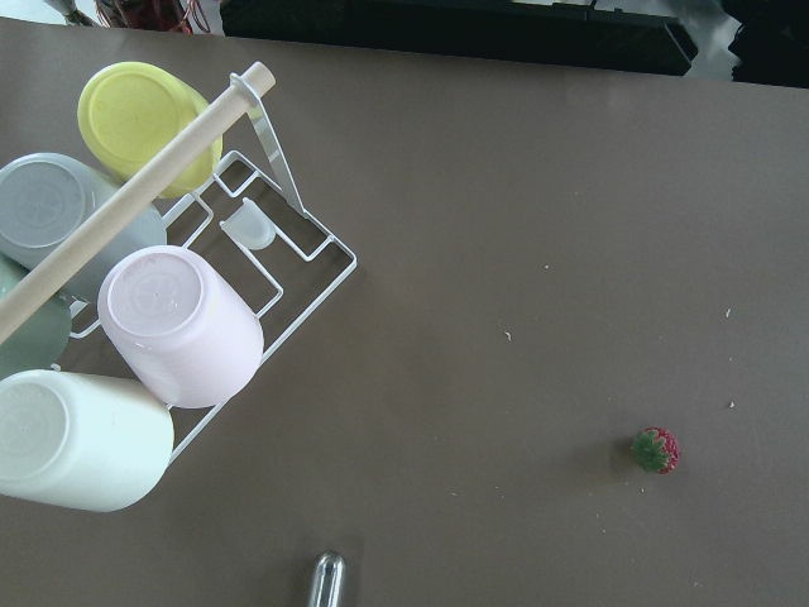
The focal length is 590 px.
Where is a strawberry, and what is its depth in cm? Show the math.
Location: (655, 449)
Endpoints: (632, 445), (678, 454)
Apparent size = √((678 - 632)² + (454 - 445)²) = 47 px
Real size ≈ 3.3 cm
Depth = focal length · real size / apparent size = 590 · 3.3 / 47 = 41.4 cm
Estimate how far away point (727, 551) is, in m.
0.435
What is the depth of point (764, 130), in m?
0.522
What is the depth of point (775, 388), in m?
0.467
